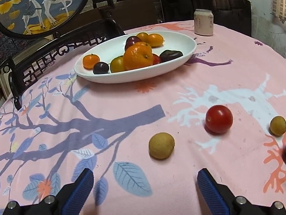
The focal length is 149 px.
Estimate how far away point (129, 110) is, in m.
0.195
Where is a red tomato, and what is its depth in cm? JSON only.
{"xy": [219, 118], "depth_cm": 13.6}
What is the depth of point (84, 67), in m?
0.282
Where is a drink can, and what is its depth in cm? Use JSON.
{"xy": [204, 22], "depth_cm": 34.5}
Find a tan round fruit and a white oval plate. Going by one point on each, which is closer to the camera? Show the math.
Tan round fruit: at (161, 145), depth ≈ 13.3 cm
White oval plate: at (175, 40), depth ≈ 30.7 cm
Depths: 13.3 < 30.7
Answer: tan round fruit
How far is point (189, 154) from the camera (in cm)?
14.2
